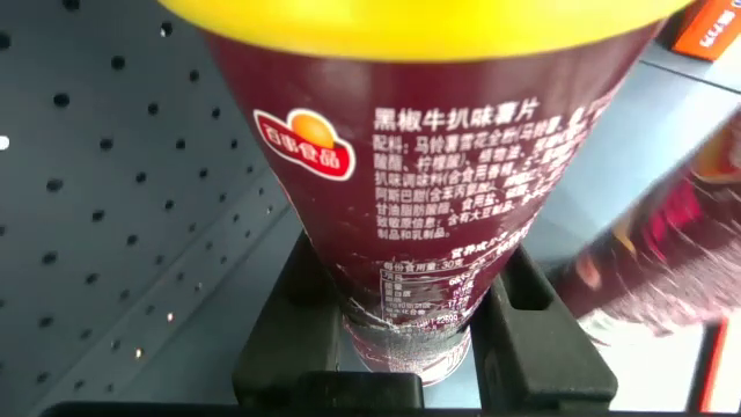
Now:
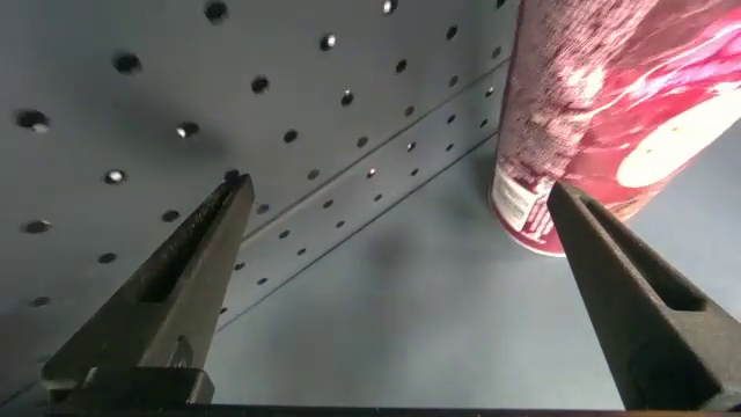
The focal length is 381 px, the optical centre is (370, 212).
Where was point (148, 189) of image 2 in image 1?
[20, 310]
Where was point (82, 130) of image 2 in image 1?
out of view
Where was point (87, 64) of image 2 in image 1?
out of view
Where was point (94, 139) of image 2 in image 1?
out of view
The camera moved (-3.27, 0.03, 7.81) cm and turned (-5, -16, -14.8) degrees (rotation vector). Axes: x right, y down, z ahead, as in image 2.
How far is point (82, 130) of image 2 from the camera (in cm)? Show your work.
Match in image 1: out of view, so can't triangulate
Depth by eye ≈ 9.7 cm
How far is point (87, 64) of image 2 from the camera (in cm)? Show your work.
Match in image 1: out of view, so can't triangulate
Depth by eye ≈ 8.7 cm
